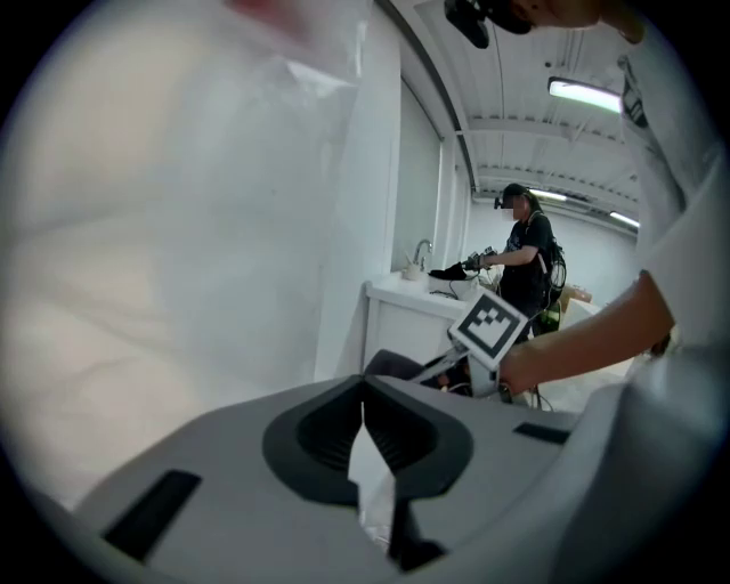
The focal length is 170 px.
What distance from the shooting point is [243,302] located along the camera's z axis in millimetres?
399

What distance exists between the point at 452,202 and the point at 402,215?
129.7 cm

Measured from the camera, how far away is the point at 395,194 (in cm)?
83.2

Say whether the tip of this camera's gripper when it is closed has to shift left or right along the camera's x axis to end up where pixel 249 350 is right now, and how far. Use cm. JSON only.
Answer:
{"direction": "left", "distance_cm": 34.3}

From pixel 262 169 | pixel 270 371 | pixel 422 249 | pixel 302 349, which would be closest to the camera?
pixel 262 169

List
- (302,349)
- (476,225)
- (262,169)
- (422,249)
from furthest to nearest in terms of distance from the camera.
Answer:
(476,225)
(422,249)
(302,349)
(262,169)

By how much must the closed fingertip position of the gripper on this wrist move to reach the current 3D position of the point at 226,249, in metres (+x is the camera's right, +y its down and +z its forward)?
(-0.337, -0.157, 0.228)

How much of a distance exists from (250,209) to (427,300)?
0.652 meters

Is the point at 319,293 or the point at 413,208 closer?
the point at 319,293

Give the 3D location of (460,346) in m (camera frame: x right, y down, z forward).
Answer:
(0.112, 0.063, 0.182)

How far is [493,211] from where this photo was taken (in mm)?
3627

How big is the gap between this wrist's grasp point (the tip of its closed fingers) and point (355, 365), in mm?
873

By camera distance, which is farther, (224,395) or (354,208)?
(354,208)

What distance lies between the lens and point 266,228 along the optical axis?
0.403 meters

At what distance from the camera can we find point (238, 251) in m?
0.363

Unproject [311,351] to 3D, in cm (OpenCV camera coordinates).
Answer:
(-20.5, 23.1, 63.1)

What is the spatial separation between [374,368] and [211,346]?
0.418m

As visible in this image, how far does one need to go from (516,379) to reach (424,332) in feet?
1.867

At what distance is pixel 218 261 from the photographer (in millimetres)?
329

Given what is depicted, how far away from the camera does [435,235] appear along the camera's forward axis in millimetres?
2053

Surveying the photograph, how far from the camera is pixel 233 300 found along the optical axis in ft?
1.233

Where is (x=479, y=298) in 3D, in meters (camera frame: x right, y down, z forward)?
(0.126, 0.006, 0.169)

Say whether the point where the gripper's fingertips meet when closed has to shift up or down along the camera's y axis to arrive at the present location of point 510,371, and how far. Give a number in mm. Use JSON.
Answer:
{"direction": "down", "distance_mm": 39}

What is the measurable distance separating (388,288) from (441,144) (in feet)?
7.901

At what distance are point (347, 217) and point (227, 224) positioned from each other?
0.410 meters

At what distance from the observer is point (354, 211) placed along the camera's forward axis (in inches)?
25.20

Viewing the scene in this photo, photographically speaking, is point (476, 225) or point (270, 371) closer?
point (270, 371)
